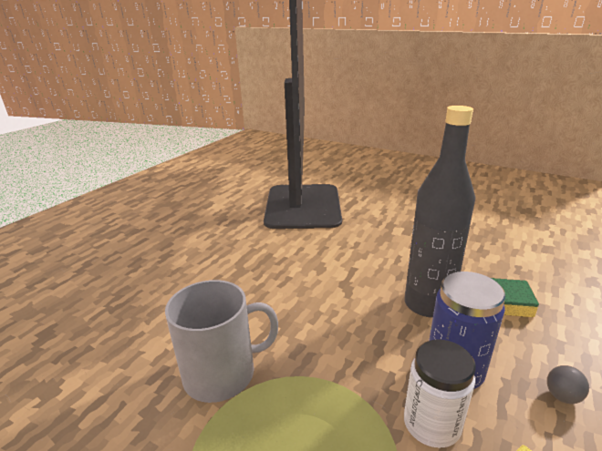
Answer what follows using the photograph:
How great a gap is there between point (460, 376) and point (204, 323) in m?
0.319

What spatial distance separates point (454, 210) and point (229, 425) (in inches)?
14.64

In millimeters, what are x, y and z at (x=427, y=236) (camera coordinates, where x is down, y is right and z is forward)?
(15, 172, 547)

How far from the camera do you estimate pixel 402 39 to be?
1.145 m

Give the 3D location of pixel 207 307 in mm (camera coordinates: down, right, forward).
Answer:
(106, -120, 525)

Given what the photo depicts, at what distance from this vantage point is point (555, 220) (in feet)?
2.812

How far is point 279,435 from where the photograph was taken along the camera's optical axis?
43.9cm

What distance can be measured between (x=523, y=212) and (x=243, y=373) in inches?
28.67

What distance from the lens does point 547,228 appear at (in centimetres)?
83.0

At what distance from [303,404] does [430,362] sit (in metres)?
0.163

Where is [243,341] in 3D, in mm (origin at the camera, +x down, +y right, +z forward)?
(136, -66, 475)

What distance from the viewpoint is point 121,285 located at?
698mm

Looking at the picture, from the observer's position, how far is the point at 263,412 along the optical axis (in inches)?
18.18

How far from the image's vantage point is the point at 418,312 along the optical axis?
60.8cm

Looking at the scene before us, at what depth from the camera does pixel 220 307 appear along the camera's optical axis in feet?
1.731

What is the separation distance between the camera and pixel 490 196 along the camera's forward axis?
3.199ft

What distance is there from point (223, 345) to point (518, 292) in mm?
446
